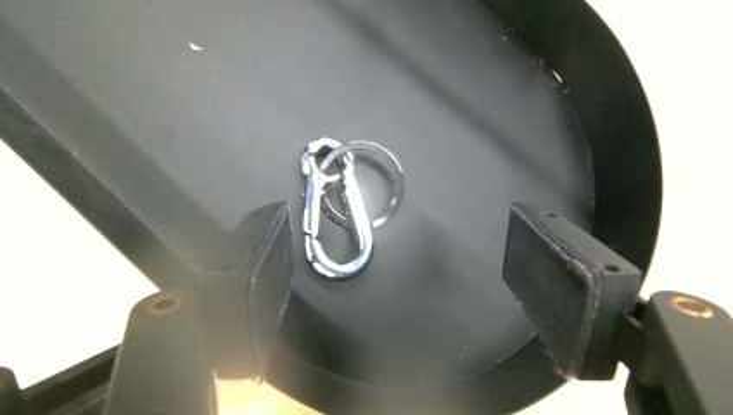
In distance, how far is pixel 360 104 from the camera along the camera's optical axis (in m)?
0.139

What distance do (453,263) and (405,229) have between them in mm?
22

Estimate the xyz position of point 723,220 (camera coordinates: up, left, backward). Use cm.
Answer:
(-0.5, -14.6, -15.2)

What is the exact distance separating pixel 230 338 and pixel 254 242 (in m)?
0.019

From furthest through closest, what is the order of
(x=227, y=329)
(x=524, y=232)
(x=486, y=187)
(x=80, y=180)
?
(x=486, y=187), (x=80, y=180), (x=524, y=232), (x=227, y=329)

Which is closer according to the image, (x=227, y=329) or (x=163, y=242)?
(x=227, y=329)

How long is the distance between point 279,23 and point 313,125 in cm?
4.1

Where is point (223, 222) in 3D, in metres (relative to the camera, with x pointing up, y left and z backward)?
(-0.005, 0.049, -0.129)

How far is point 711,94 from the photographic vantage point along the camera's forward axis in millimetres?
159

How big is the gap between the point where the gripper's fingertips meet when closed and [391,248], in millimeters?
23

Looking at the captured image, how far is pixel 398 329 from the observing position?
131 mm

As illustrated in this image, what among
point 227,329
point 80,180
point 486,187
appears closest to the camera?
point 227,329

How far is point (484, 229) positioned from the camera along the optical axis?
139 millimetres

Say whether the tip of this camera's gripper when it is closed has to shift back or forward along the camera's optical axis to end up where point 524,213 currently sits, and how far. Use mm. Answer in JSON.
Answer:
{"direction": "back", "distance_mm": 21}

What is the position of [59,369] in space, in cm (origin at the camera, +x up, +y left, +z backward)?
(-5.1, 9.7, -11.8)

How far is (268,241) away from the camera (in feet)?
0.261

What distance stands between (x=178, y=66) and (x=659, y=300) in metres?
0.152

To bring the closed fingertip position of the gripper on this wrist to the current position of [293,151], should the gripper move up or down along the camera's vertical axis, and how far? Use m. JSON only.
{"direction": "up", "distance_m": 0.029}

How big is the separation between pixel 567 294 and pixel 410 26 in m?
0.115

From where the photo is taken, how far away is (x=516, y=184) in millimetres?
142

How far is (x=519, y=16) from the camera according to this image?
14.4 centimetres

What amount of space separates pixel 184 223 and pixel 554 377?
0.418ft

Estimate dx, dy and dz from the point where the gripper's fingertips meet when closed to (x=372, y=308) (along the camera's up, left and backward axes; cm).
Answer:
(-2.7, 0.6, -1.9)

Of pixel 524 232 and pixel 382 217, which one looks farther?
pixel 382 217

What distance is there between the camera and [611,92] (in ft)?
0.426

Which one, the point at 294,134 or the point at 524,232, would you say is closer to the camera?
the point at 524,232

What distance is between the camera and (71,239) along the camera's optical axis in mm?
124
